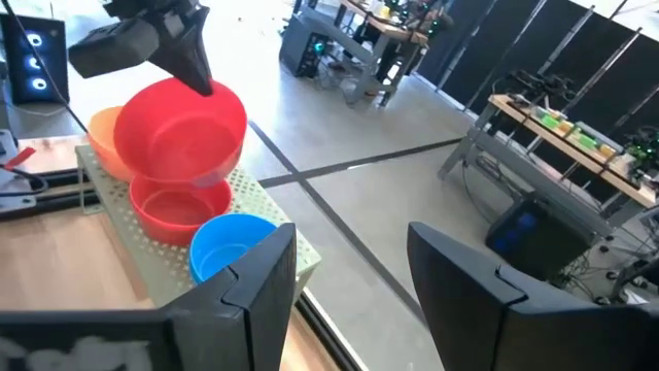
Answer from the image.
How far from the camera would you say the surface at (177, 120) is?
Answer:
approx. 0.37 meters
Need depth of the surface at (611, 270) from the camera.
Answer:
approx. 2.98 meters
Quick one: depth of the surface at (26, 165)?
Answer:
approx. 0.56 meters
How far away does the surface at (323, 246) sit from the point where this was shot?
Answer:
approx. 1.94 meters
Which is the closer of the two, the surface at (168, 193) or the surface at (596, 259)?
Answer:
the surface at (168, 193)
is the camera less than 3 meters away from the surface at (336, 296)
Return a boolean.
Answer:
true
